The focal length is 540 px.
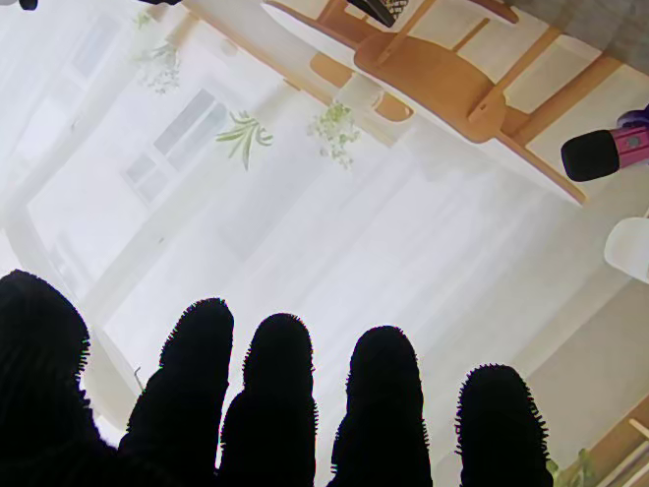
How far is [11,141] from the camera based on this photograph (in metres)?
0.769

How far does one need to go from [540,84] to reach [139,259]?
446 millimetres

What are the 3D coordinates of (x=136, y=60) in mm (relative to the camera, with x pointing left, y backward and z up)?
(257, -717, 248)

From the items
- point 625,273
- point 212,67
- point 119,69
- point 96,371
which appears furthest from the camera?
point 119,69

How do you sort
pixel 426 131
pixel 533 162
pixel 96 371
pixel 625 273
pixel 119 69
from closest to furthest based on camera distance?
pixel 625 273 < pixel 533 162 < pixel 426 131 < pixel 96 371 < pixel 119 69

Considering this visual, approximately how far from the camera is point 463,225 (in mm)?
495

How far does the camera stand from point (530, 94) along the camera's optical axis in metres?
0.506

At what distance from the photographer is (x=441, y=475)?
1.503 feet

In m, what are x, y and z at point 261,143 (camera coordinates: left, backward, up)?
(0.072, -0.594, 0.110)

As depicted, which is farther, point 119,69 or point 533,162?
point 119,69

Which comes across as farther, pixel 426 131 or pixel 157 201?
pixel 157 201

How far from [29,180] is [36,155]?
0.040m

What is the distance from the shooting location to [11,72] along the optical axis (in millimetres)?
779

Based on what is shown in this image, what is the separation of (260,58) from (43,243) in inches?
14.53

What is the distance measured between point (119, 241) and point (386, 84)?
1.155ft

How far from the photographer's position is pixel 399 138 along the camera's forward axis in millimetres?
532

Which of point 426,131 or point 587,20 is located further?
point 426,131

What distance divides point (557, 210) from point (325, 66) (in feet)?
0.913

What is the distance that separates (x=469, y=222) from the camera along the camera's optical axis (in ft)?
1.621

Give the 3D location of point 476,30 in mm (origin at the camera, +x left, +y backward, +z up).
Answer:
(-141, -539, 200)

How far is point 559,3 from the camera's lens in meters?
0.456

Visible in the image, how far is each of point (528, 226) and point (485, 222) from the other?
34mm

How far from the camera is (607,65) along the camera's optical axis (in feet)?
1.610
